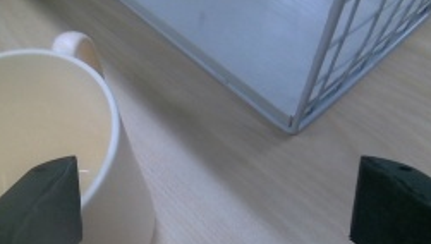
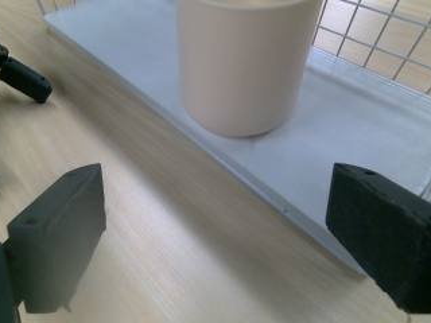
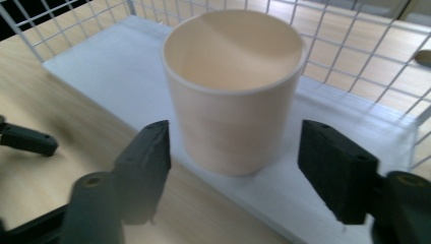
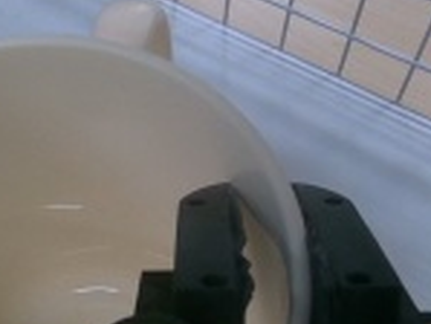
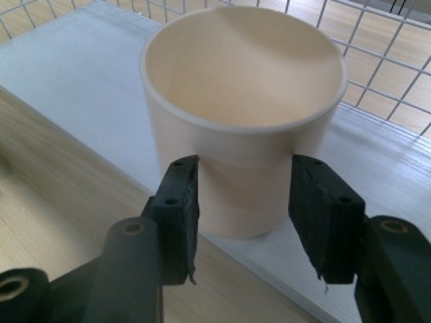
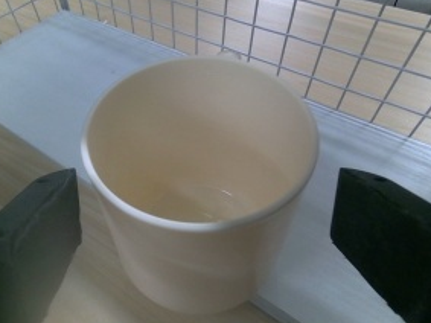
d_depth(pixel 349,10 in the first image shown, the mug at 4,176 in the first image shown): 101 millimetres.
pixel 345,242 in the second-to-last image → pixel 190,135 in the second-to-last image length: 52 millimetres.
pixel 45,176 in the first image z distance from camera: 81 millimetres.
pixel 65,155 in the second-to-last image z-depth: 219 millimetres.
